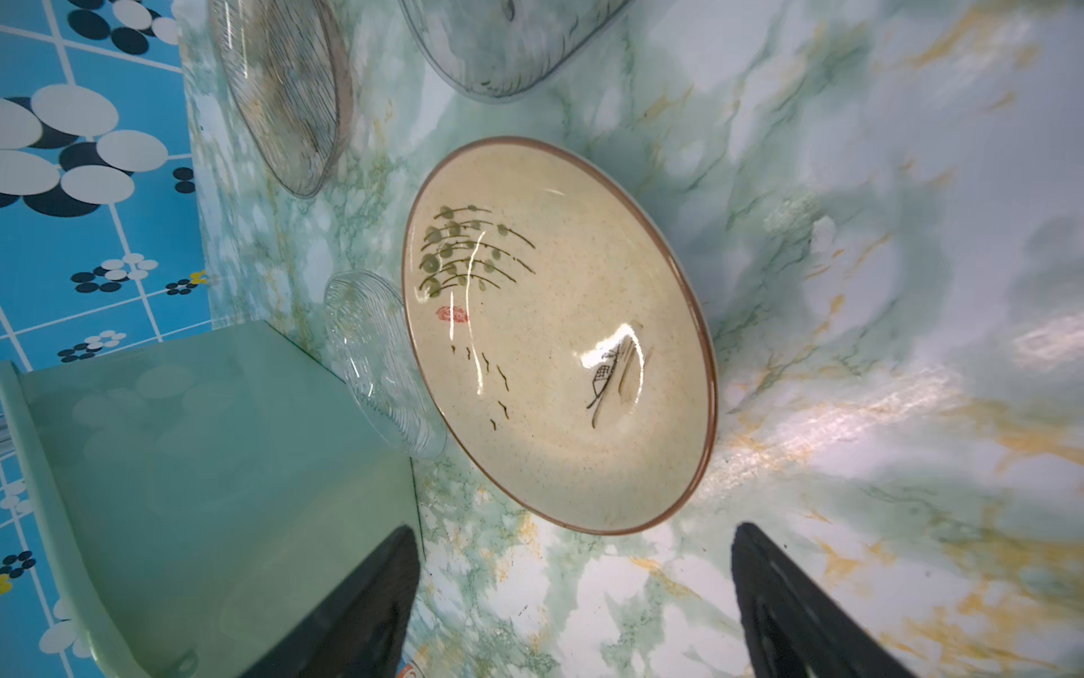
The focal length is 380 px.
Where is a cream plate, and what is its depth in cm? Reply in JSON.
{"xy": [559, 337], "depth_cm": 19.0}
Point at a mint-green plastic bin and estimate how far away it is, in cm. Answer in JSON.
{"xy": [220, 486], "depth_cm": 25.4}
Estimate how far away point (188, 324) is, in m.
0.625
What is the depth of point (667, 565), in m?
0.203
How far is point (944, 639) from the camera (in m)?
0.138
